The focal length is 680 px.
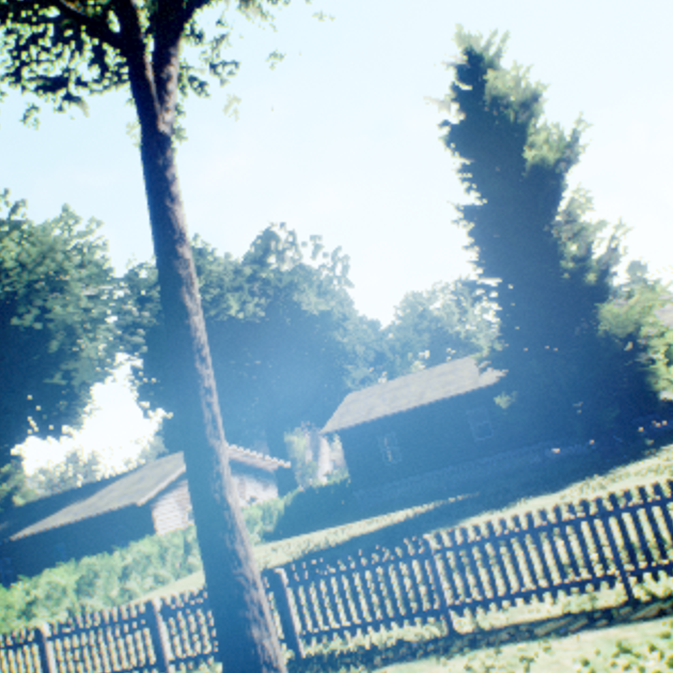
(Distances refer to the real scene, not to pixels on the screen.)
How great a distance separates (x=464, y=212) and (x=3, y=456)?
24893 mm

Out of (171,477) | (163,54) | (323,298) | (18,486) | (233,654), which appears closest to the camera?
(233,654)

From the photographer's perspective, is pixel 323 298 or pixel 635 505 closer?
pixel 635 505

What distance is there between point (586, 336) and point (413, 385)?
1288cm

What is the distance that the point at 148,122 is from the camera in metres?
10.7

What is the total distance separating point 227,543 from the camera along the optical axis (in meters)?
9.30

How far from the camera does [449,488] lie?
35.2 meters

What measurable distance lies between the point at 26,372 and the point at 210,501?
94.4 feet

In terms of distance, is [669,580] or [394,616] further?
[394,616]

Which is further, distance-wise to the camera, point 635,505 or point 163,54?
point 163,54

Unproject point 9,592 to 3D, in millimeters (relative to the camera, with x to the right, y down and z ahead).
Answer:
(-10070, 7882, 21208)

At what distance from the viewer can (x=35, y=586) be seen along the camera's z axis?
2108 cm

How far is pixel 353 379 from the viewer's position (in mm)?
58209

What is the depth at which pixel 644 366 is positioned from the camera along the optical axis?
2683 centimetres

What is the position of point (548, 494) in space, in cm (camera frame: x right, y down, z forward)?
(690, 515, 2236)

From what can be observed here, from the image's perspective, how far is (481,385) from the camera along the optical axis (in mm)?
33758

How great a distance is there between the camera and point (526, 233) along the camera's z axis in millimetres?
31085

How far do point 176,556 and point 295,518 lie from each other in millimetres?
10494

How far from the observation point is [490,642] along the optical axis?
903 centimetres

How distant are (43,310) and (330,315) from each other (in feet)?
79.3

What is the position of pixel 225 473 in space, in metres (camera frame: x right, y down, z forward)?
(-1.56, 1.91, 9.61)

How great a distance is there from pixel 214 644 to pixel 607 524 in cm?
658

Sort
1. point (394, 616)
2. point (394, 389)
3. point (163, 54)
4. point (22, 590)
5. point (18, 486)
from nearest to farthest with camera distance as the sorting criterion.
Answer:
point (394, 616), point (163, 54), point (22, 590), point (394, 389), point (18, 486)
